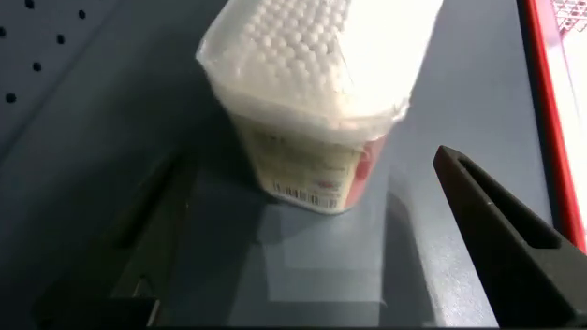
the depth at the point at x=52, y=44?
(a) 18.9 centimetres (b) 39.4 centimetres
(a) 18.9 centimetres
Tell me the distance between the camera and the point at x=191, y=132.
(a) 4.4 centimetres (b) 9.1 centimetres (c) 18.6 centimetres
(c) 18.6 centimetres
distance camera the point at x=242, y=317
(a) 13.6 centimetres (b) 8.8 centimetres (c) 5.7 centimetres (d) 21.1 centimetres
(a) 13.6 centimetres
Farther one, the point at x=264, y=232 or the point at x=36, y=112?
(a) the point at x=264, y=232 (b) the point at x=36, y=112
(b) the point at x=36, y=112
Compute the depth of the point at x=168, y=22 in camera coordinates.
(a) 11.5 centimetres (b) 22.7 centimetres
(b) 22.7 centimetres
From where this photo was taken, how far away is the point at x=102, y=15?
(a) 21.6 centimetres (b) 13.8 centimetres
(a) 21.6 centimetres
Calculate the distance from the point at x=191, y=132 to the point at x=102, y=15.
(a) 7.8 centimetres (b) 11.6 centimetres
(b) 11.6 centimetres
